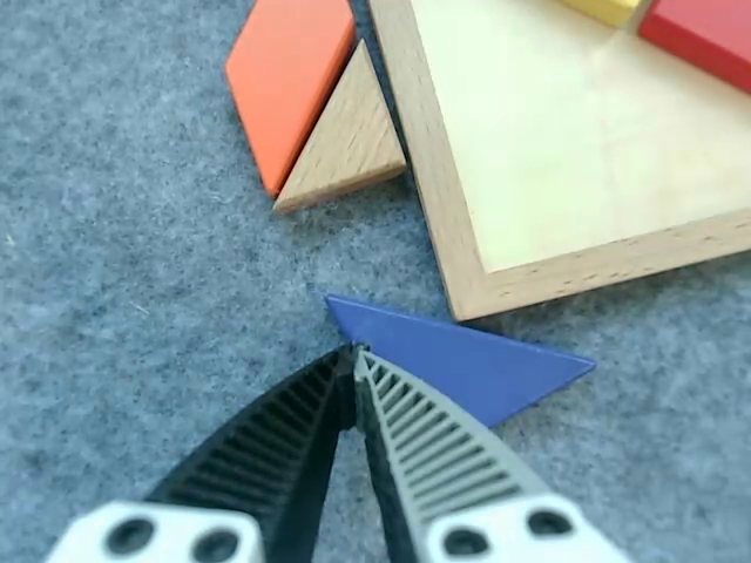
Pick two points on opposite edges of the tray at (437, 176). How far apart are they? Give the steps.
Physical size ~ 8.0 cm
Edges: (410, 162), (725, 83)
Size in pixels = sqrt((725 - 410)**2 + (162 - 83)**2) = 325 px
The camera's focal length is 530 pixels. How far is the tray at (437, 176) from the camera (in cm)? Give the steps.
Distance from the camera = focal length * physical size / size in pixels = 530 * 8.0 / 325 = 13.0 cm
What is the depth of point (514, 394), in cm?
11.9
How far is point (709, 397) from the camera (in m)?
0.127
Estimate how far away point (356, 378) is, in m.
0.113
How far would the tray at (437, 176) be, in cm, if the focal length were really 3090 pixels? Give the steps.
Distance from the camera = focal length * physical size / size in pixels = 3090 * 8.0 / 325 = 76.1 cm
